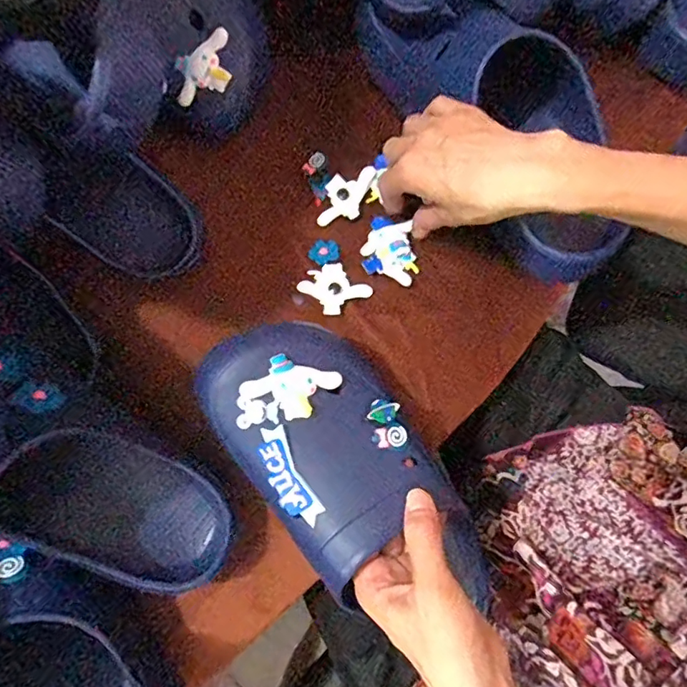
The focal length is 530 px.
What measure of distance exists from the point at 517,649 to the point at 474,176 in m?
0.340

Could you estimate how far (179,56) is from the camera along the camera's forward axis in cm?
41.1

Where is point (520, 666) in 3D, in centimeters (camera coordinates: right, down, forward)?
(12.9, 23.6, 38.7)

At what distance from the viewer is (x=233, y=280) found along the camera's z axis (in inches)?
17.44

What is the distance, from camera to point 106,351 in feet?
1.296

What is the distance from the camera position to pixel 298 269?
45.0cm

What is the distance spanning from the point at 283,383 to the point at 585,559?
29.7 cm

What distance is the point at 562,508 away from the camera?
46.3 centimetres

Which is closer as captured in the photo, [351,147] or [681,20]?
[351,147]

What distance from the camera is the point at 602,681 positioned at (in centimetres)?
35.7

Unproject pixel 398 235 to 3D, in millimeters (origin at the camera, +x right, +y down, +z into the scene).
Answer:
(45, -90, 440)

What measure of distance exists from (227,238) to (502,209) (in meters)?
0.220

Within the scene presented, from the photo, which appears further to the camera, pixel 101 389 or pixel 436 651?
pixel 101 389

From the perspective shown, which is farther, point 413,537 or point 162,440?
point 162,440

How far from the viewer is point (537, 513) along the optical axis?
0.469 metres

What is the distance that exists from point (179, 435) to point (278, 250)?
170mm

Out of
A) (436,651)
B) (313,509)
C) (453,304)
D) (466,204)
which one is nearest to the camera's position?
(436,651)

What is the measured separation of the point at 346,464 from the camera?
1.084 feet

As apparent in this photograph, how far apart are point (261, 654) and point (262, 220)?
2.943 feet

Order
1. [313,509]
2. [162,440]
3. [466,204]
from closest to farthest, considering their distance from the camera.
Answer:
[313,509], [466,204], [162,440]

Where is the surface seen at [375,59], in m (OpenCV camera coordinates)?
(0.026, -0.234, 0.439)

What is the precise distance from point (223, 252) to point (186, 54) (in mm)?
153

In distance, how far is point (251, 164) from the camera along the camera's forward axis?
44.3 centimetres
